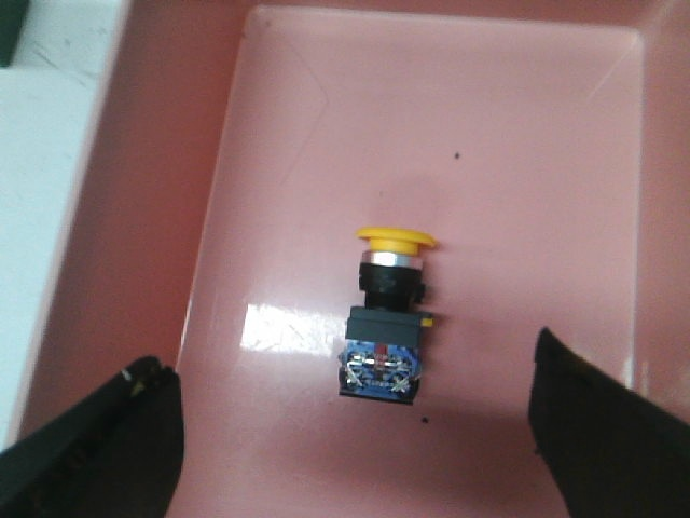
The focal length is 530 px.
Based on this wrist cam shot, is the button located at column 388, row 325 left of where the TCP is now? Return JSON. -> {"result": false}
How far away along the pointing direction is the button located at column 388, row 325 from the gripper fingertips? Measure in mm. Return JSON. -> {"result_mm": 105}
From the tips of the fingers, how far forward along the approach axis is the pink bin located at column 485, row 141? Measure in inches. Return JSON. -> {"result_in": 6.9}
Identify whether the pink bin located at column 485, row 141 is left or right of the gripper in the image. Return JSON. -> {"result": "right"}
